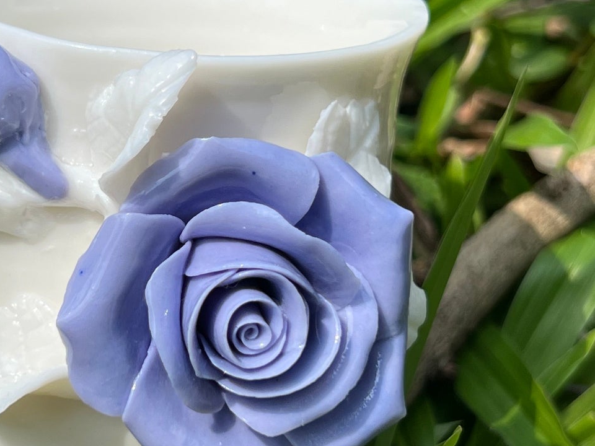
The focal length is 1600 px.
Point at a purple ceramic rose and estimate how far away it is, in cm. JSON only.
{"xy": [244, 311], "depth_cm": 20.1}
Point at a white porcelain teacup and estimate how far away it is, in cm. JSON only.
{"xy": [105, 137], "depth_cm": 20.7}
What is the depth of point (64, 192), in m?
0.21
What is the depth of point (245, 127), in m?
0.21
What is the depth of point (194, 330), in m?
0.20
